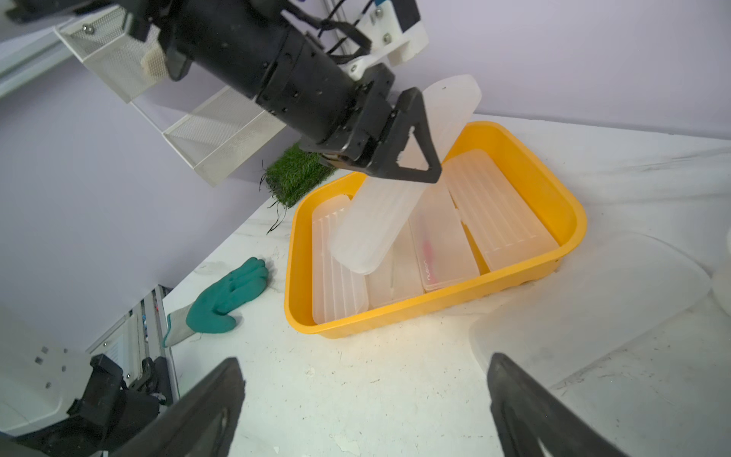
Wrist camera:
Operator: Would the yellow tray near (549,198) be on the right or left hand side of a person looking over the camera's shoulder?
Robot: right
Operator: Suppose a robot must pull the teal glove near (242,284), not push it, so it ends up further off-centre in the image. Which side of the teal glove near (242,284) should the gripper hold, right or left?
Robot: left
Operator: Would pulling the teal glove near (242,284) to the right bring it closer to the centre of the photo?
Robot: yes
